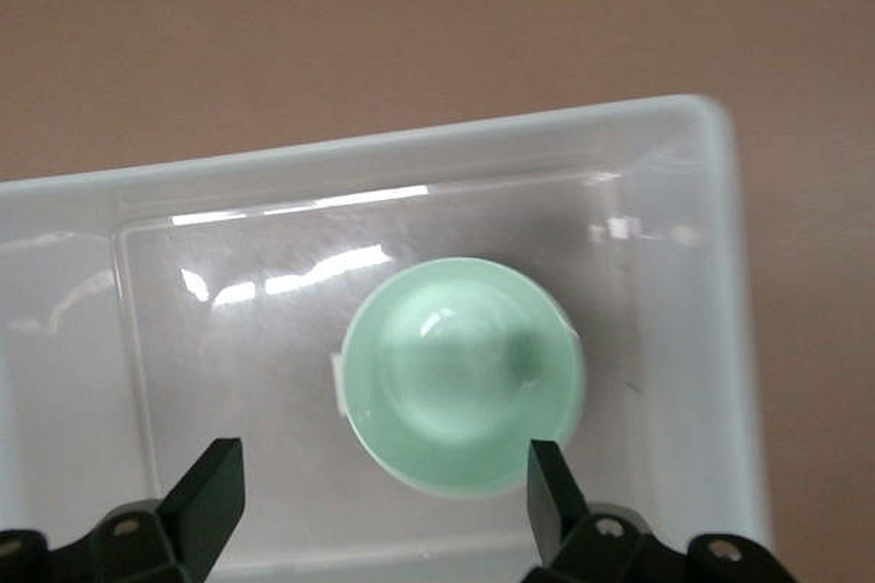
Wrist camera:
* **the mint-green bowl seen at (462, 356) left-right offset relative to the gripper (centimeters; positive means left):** -3
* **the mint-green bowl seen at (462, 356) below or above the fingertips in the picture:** above
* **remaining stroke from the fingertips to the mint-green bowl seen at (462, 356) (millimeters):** 161
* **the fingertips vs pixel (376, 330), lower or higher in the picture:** lower
